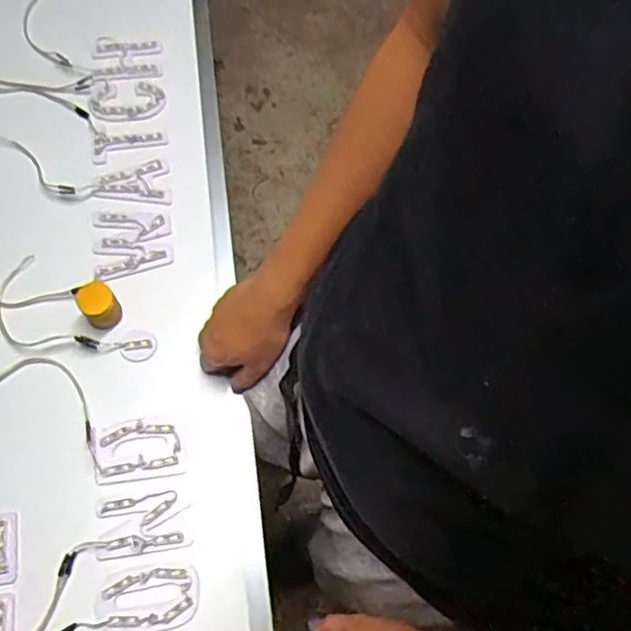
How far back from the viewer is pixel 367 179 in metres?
0.446

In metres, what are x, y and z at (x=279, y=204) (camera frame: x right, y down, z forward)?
(-0.094, -0.288, 1.615)

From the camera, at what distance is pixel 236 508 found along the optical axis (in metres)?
0.559

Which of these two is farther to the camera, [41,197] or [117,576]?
[41,197]

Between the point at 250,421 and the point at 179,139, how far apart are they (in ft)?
1.074

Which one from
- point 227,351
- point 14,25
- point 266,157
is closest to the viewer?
point 227,351

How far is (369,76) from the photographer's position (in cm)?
41.3

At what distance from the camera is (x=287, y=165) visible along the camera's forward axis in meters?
1.655

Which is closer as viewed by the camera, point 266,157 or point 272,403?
point 272,403

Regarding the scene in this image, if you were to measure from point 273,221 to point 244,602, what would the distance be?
118.0 centimetres

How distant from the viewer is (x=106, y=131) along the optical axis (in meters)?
0.694

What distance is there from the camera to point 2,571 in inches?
20.66

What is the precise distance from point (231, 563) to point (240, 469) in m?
0.081

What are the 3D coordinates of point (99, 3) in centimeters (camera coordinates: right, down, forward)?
(-28.4, -41.0, 82.1)

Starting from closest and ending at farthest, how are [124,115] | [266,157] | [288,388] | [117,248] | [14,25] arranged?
[288,388] → [117,248] → [124,115] → [14,25] → [266,157]

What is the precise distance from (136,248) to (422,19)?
14.76 inches

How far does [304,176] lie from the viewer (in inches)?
66.09

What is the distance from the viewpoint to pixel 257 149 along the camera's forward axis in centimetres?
164.6

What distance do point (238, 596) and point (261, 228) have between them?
3.773 feet

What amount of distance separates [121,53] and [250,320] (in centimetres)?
42.0

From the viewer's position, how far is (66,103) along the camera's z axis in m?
0.724

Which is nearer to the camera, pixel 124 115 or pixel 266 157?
pixel 124 115

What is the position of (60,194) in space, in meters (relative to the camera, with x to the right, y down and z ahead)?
(-0.272, -0.129, 0.665)
